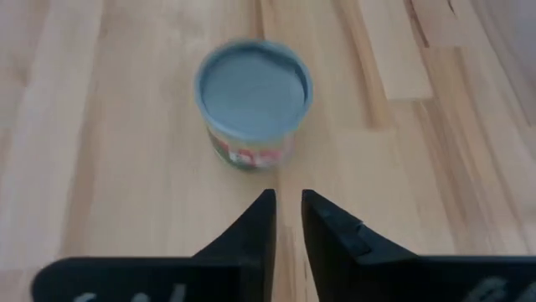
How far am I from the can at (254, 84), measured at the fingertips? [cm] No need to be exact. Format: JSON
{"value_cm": 7}
